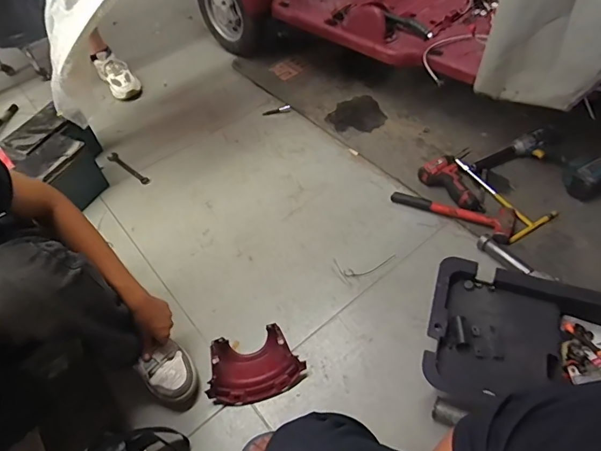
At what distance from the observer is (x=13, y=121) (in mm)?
1644

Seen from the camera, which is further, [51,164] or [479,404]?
[51,164]

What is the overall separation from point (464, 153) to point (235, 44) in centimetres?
107.0

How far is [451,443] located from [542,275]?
0.872m

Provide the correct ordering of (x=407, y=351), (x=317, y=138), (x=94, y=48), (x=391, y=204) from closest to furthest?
(x=407, y=351), (x=391, y=204), (x=317, y=138), (x=94, y=48)

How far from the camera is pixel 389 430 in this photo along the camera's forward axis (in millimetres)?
897

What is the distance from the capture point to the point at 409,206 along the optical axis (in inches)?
49.98

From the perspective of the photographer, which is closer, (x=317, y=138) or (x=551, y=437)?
(x=551, y=437)

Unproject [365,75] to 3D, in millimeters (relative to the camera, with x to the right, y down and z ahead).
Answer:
(271, -624, 1758)

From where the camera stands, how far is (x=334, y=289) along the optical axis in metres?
1.102

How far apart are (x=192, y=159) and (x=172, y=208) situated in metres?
0.223

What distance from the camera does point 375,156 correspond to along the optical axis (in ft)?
4.620

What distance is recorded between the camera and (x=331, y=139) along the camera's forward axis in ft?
4.859

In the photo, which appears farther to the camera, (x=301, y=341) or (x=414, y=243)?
(x=414, y=243)

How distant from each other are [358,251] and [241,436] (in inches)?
21.78

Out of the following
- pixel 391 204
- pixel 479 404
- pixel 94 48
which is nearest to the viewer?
pixel 479 404

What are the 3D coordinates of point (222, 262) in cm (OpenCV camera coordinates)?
(-21.6, 10.2, 117.0)

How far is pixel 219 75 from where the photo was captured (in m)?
1.818

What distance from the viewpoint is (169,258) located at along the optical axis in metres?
1.190

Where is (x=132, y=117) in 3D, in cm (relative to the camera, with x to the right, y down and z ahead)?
(-66.1, -42.6, 165.7)

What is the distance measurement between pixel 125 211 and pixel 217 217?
298 millimetres

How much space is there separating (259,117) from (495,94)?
797 millimetres

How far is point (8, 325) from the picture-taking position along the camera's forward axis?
542 mm
